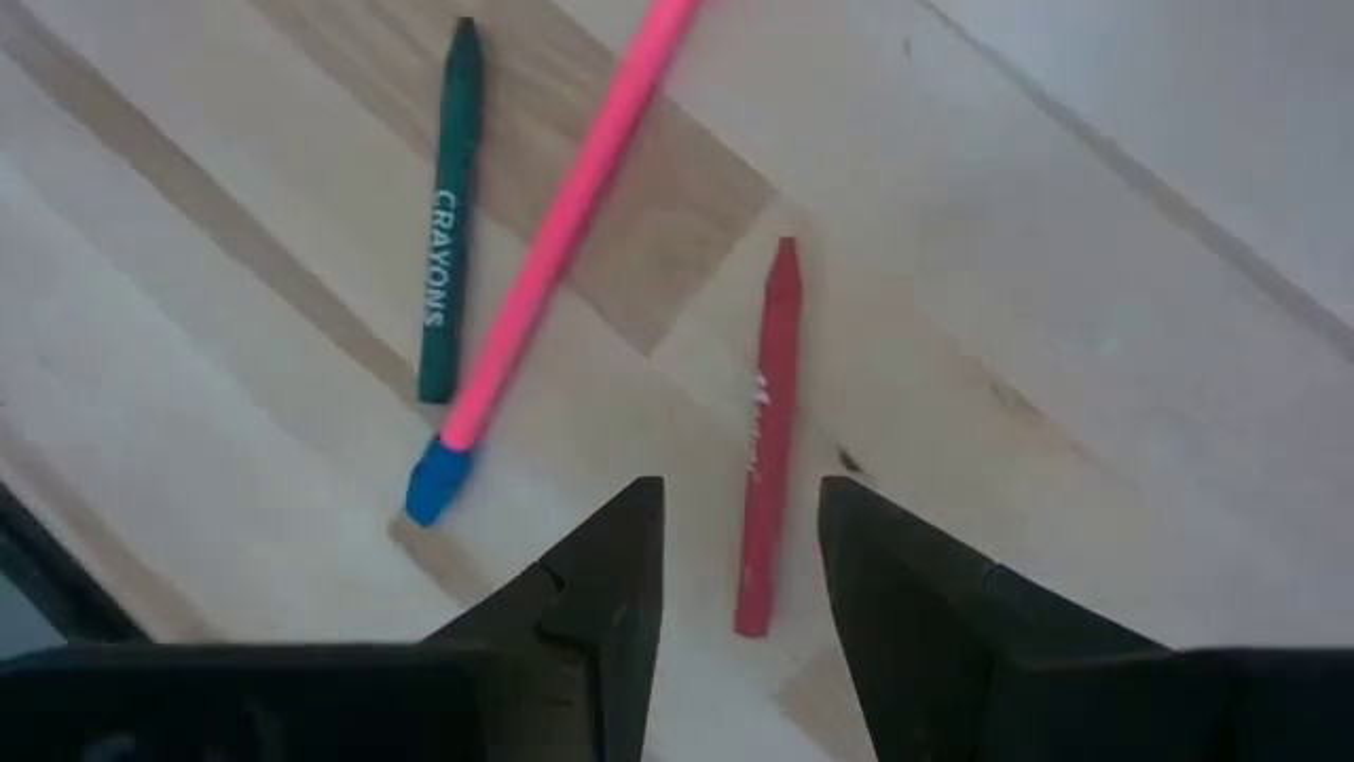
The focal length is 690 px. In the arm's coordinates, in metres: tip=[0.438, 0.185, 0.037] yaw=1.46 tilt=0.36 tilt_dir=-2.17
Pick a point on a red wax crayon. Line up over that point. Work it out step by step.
Red wax crayon: at (764, 432)
Where the gripper would land: (787, 434)
Gap right in the picture: about -0.004 m
Gap up in the picture: about 0.001 m
Picture right, in the arm's axes = (cos(yaw), sin(yaw)) = (cos(1.46), sin(1.46)) = (0.111, 0.994)
Picture up, in the arm's axes = (-sin(yaw), cos(yaw)) = (-0.994, 0.111)
Move = gap right * picture right + gap up * picture up = -0.004 * (0.111, 0.994) + 0.001 * (-0.994, 0.111) = (-0.001, -0.004) m
New position = tip + move = (0.438, 0.185) + (-0.001, -0.004) = (0.437, 0.181) m
Length of the move = sqrt((-0.001)^2 + (-0.004)^2) = 0.004 m
Lined up before moving (within 0.02 m)? 0.004 < 0.02, so yes
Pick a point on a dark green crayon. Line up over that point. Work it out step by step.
Dark green crayon: at (443, 212)
Where the gripper would land: (787, 434)
Gap right in the picture: about -0.079 m
Gap up in the picture: about 0.048 m
Picture right, in the arm's axes = (cos(yaw), sin(yaw)) = (cos(1.46), sin(1.46)) = (0.111, 0.994)
Picture up, in the arm's axes = (-sin(yaw), cos(yaw)) = (-0.994, 0.111)
Move = gap right * picture right + gap up * picture up = -0.079 * (0.111, 0.994) + 0.048 * (-0.994, 0.111) = (-0.056, -0.073) m
New position = tip + move = (0.438, 0.185) + (-0.056, -0.073) = (0.382, 0.112) m
Length of the move = sqrt((-0.056)^2 + (-0.073)^2) = 0.092 m
Lined up before moving (within 0.02 m)? 0.092 >= 0.02, so no
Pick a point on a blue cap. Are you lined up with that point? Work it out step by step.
Blue cap: at (436, 483)
Where the gripper would land: (787, 434)
Gap right in the picture: about -0.085 m
Gap up in the picture: about -0.017 m
Picture right, in the arm's axes = (cos(yaw), sin(yaw)) = (cos(1.46), sin(1.46)) = (0.111, 0.994)
Picture up, in the arm's axes = (-sin(yaw), cos(yaw)) = (-0.994, 0.111)
Move = gap right * picture right + gap up * picture up = -0.085 * (0.111, 0.994) + (-0.017) * (-0.994, 0.111) = (0.007, -0.086) m
New position = tip + move = (0.438, 0.185) + (0.007, -0.086) = (0.445, 0.099) m
Length of the move = sqrt(0.007^2 + (-0.086)^2) = 0.086 m
Lined up (within 0.02 m)? 0.086 >= 0.02, so no
